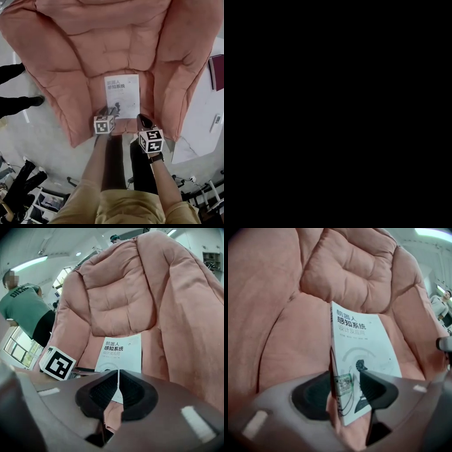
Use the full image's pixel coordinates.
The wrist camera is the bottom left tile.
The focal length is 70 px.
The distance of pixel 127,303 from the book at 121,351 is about 0.222m.
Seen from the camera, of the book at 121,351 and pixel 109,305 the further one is pixel 109,305.
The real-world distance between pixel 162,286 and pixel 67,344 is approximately 0.431m.
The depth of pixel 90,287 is 0.321m.
